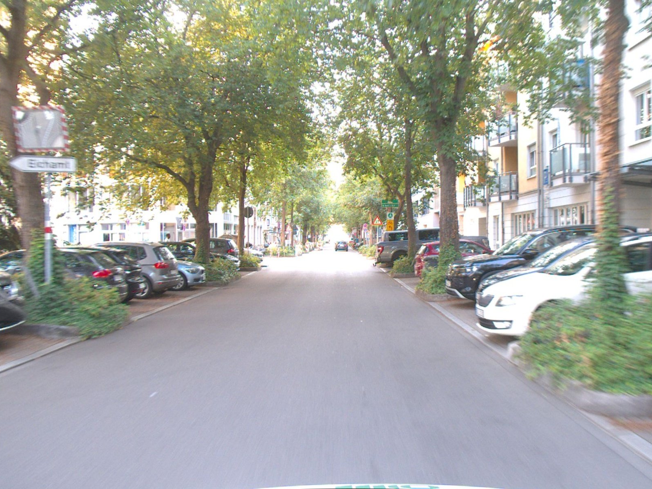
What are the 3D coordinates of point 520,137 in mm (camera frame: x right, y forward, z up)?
(9599, 31998, 4996)

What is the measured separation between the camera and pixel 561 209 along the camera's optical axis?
1122 inches

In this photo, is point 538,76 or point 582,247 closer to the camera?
point 538,76

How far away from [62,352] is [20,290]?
1.31m

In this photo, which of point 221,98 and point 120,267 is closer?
point 120,267

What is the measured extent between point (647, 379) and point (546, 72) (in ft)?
18.6

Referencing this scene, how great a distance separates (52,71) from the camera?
13.2 meters

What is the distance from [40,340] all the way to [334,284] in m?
13.7

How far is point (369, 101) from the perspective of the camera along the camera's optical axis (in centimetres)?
2980

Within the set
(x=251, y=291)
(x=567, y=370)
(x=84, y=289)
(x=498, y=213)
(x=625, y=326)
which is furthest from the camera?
(x=498, y=213)

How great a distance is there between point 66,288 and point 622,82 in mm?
9643

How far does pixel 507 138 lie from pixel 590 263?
87.4 feet

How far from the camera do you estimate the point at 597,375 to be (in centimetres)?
605

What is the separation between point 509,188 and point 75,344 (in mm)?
26373

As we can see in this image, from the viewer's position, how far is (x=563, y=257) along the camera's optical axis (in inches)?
426

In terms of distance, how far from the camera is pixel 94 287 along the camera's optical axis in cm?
1423

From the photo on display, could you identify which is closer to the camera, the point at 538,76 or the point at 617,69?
the point at 617,69

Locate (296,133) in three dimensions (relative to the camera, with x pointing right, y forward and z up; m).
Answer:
(-1.09, 24.63, 3.96)

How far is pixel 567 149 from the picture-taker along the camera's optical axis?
75.1ft

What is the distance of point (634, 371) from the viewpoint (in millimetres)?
6017

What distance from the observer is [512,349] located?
30.0ft

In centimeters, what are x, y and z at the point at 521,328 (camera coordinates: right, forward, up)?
(286, 952, -117)

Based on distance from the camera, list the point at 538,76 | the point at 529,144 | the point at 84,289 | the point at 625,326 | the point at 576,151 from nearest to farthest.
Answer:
the point at 625,326 < the point at 538,76 < the point at 84,289 < the point at 576,151 < the point at 529,144
